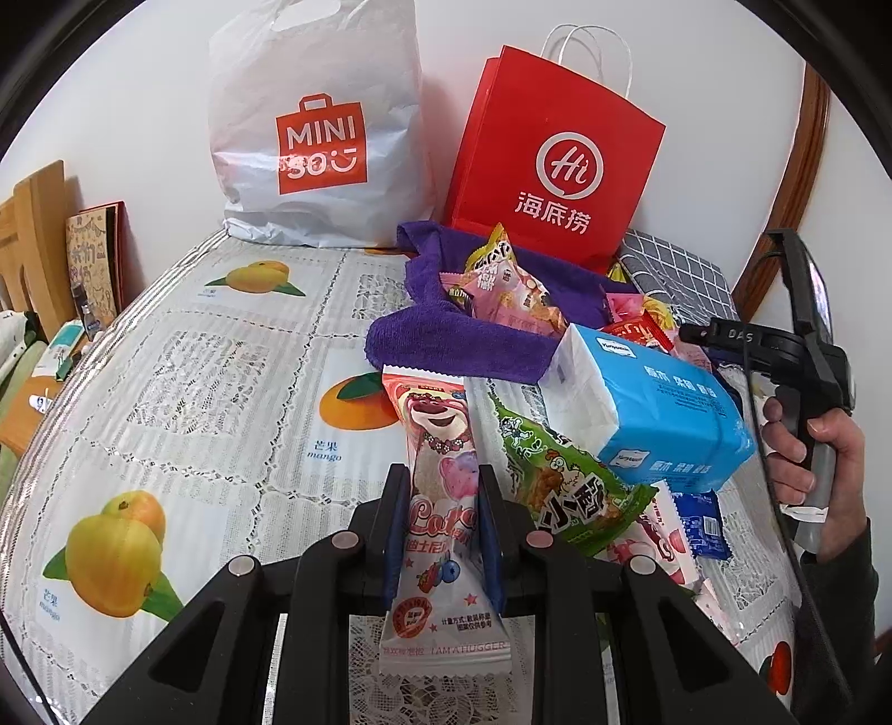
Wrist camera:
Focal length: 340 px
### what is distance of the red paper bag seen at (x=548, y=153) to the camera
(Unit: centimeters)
It's roughly 29.9 cm from the lens.

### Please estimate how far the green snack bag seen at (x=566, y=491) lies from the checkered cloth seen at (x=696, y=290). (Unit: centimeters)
It's about 56.5 cm.

